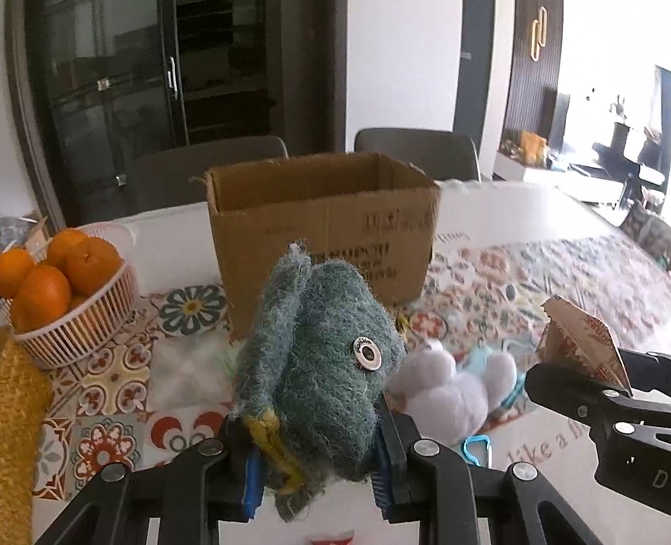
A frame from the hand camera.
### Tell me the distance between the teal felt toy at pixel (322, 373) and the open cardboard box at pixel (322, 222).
231 millimetres

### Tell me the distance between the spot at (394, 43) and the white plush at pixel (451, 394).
1555 millimetres

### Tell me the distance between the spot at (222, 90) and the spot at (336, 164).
3069 millimetres

